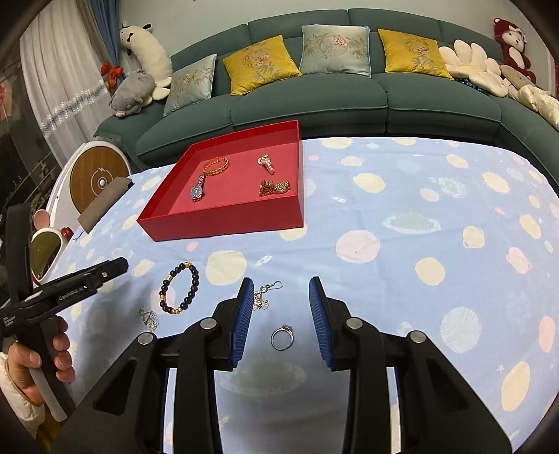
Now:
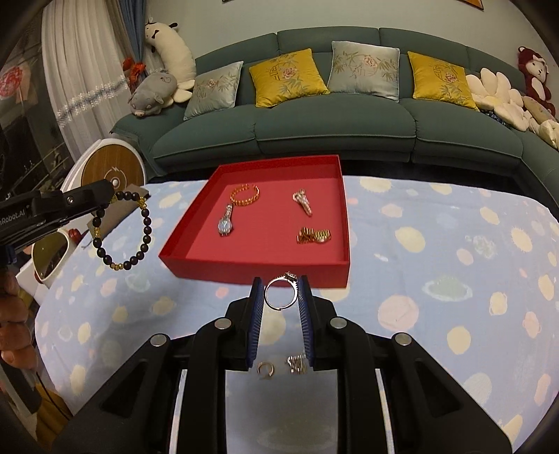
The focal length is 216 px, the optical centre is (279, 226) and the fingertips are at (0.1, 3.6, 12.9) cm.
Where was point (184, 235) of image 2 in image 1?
[161, 203]
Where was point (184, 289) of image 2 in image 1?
[161, 250]
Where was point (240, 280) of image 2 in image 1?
[208, 233]
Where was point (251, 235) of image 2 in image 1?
[220, 196]
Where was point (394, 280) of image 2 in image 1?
[352, 217]
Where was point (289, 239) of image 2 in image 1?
[252, 193]
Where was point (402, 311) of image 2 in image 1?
[362, 244]
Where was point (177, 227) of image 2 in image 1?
[154, 196]
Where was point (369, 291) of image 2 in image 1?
[326, 228]
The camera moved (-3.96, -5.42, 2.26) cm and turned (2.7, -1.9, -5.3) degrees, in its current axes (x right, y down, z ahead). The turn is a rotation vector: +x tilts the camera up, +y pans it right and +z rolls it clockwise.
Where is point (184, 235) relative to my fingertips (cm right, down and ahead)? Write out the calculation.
In image 1: (161, 203)
Lens distortion: too large to triangulate
Depth ≈ 30.9 cm
Right of the camera ≈ -14.7 cm
Down from the camera ≈ 1.4 cm
Offset = (right, down, depth) - fingertips = (-14.7, 1.4, 30.9) - (0.1, 3.6, 12.9) = (-14.8, -2.2, 18.0) cm
Between the fingers? no
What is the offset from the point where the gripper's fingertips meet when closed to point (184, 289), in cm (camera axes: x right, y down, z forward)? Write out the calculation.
In image 1: (161, 250)
Lens distortion: too large to triangulate
Depth ≈ 26.8 cm
Right of the camera ≈ -13.1 cm
Down from the camera ≈ 8.7 cm
Offset = (right, down, depth) - fingertips = (-13.1, 8.7, 26.8) - (0.1, 3.6, 12.9) = (-13.2, 5.1, 13.9) cm
Between the fingers? no
